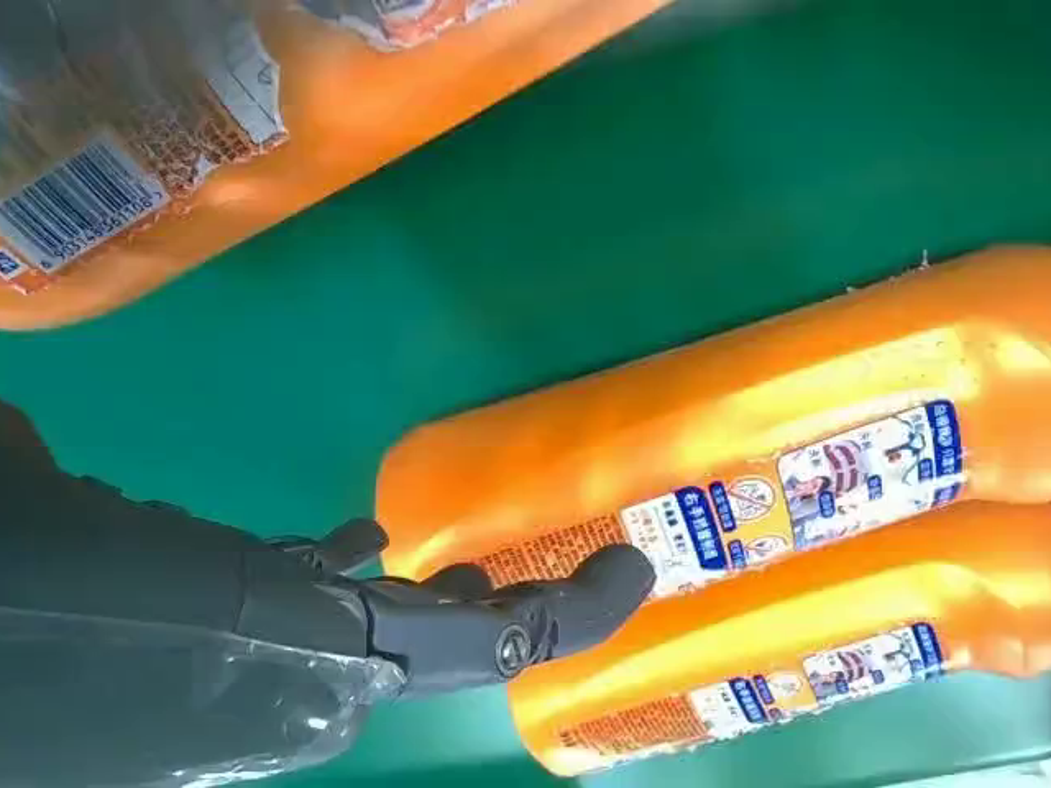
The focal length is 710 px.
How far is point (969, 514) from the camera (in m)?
0.269
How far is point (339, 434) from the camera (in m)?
0.271
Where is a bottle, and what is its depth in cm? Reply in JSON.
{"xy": [925, 600], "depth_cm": 26.8}
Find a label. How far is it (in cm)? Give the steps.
Pixel: (890, 660)
Edge pixels: (588, 751), (940, 645)
Size in the image = √((940 - 588)² + (751 - 645)²) = 368 px
Physical size ≈ 15.0 cm
Distance from the camera = focal length × physical size / size in the image = 710 × 15.0 / 368 = 28.9 cm
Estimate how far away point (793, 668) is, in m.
0.282
